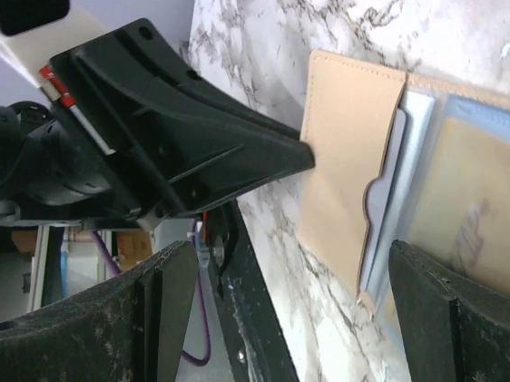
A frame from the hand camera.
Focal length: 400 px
the beige card holder at pixel x=357, y=88 from gripper fingertips	73 mm.
